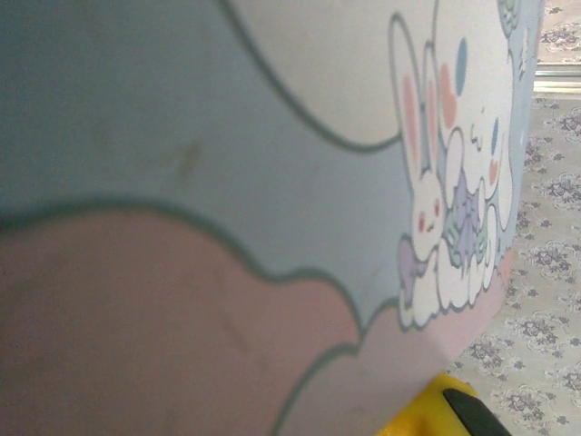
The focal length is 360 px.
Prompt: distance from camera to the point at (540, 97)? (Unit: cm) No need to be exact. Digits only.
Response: 62

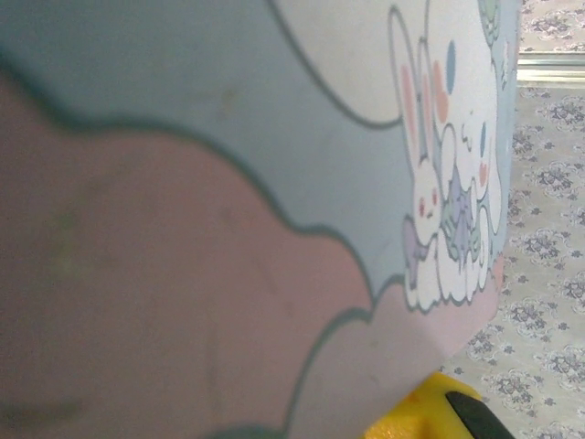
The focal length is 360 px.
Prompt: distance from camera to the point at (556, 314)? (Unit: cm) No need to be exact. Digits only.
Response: 56

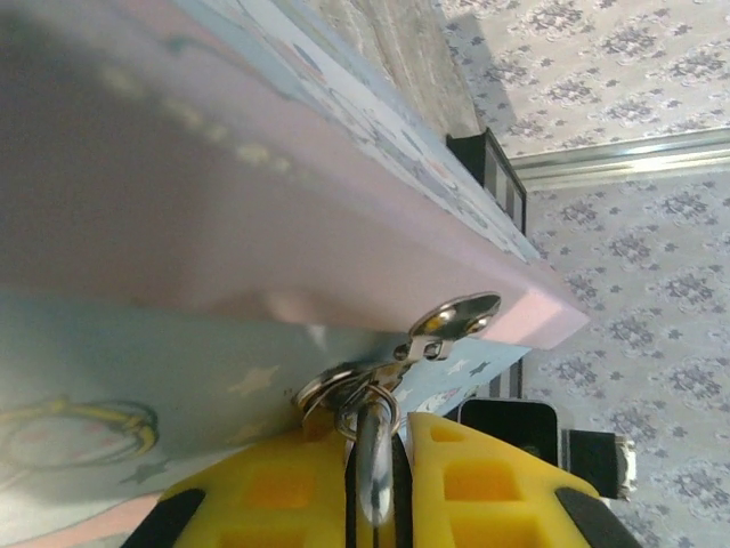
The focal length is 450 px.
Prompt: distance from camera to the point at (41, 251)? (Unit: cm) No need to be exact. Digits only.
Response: 3

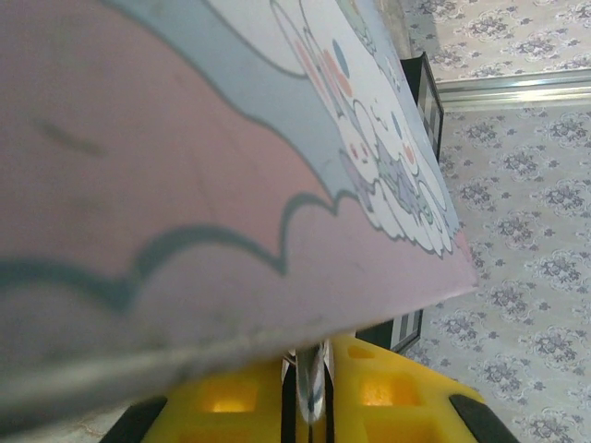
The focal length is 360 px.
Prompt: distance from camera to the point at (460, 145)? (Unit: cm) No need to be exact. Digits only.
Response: 67

